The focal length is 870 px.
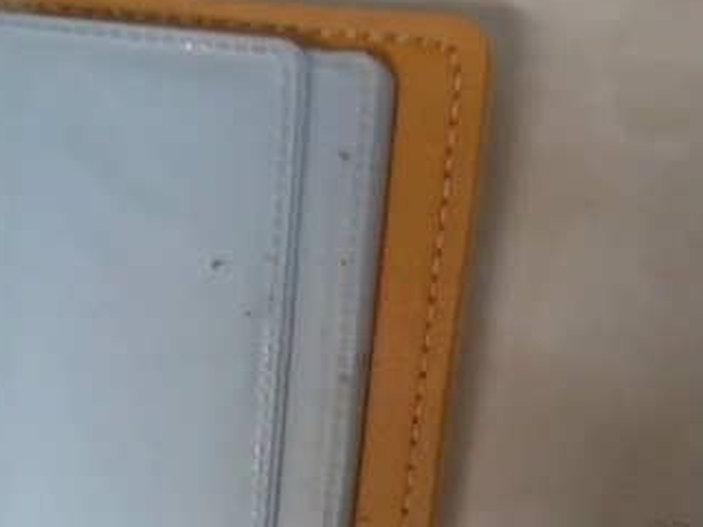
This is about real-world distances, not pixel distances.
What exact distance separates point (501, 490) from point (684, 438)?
0.078 ft

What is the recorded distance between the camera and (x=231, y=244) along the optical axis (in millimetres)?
105

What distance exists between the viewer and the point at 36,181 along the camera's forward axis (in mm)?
112

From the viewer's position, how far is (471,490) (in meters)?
0.108

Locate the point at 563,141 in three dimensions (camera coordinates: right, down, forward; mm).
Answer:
(26, -15, 105)

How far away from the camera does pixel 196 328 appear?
0.106 meters

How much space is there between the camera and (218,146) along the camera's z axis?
0.347ft

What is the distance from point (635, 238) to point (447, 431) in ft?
0.110

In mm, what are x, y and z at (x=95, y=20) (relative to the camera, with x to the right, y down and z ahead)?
(-30, -29, 111)

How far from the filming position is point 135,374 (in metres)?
0.109

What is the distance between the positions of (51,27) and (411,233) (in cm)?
5.0

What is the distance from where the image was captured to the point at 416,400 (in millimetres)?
106

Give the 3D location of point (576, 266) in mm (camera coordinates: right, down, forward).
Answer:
(28, 0, 104)

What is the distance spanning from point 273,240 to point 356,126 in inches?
0.65

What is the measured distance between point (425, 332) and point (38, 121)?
0.054 metres

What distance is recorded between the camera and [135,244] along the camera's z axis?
0.355 feet

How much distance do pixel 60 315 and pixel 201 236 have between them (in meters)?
0.021

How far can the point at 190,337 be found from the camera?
107 mm
